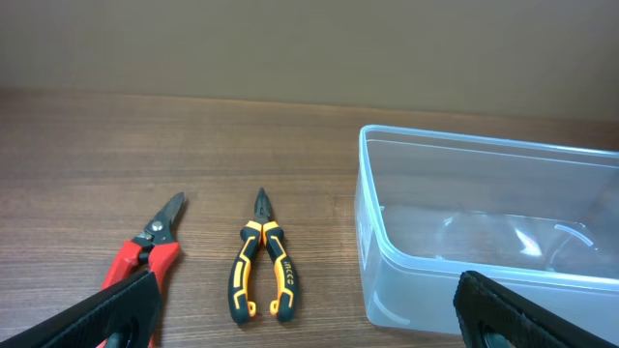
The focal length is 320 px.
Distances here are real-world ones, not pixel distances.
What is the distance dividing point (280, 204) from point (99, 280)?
186 millimetres

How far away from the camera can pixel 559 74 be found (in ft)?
2.069

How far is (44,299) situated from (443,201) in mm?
390

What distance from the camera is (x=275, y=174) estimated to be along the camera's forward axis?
16.39 inches

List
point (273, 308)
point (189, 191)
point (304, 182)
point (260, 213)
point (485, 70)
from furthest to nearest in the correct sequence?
point (485, 70)
point (304, 182)
point (189, 191)
point (260, 213)
point (273, 308)

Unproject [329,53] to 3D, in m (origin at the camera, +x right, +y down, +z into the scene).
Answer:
(0.034, -0.220, 0.569)

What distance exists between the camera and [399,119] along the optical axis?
1.970ft

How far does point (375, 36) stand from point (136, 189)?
457mm

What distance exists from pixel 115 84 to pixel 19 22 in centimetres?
15.2

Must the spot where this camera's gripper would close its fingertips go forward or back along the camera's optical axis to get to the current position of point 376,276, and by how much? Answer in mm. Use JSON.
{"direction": "forward", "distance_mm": 118}

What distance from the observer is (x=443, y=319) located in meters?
0.236

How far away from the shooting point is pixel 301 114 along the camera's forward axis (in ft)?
1.880

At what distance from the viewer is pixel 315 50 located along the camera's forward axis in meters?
0.564

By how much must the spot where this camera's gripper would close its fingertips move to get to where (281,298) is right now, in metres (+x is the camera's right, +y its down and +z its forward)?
(-0.022, 0.064, 0.153)

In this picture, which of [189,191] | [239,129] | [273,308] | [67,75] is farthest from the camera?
[67,75]

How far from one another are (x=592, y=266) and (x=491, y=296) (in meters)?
0.373

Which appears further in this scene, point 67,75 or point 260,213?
point 67,75

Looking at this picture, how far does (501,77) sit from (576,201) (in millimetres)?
361

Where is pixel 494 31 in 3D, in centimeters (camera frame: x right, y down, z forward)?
(33.7, -26.3, 56.9)

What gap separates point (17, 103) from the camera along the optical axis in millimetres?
506

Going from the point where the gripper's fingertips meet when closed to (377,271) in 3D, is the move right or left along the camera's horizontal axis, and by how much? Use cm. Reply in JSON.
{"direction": "right", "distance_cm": 4.6}

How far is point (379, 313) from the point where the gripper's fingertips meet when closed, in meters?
0.174

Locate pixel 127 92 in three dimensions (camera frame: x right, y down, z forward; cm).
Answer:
(-34.1, -15.4, 57.9)

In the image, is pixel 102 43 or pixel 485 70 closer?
pixel 102 43

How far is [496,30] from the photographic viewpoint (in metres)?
0.568

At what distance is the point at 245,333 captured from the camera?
242 millimetres
